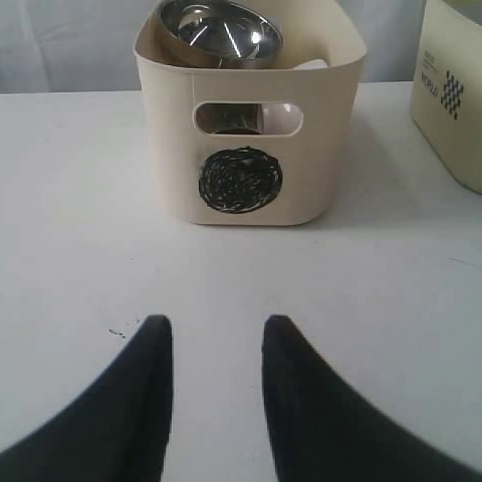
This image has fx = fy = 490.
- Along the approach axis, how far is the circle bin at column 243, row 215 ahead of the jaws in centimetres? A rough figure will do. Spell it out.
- twenty-eight centimetres
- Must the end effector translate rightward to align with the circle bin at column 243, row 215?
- yes
